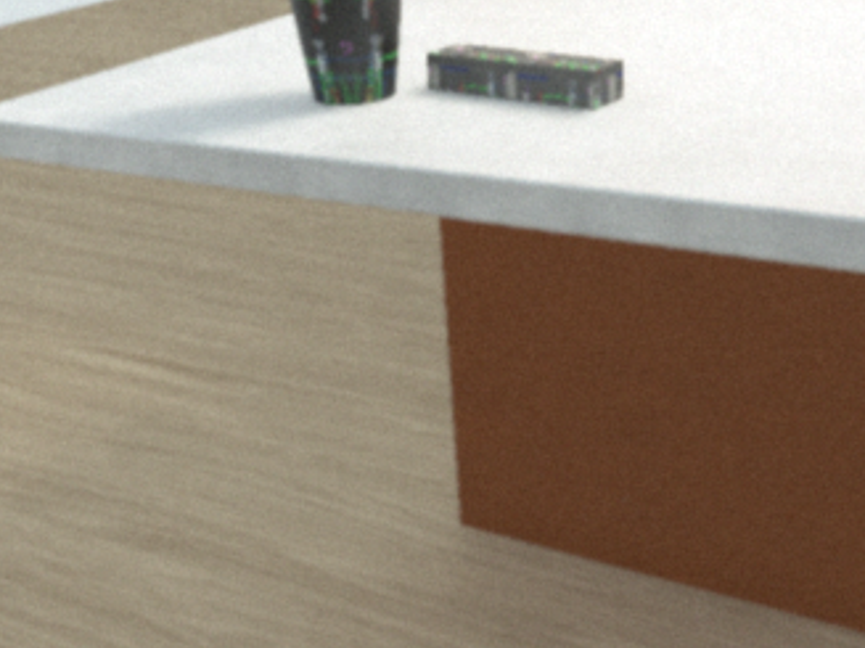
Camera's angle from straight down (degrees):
66
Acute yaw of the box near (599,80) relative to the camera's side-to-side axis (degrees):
39
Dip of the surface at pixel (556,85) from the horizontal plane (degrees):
90
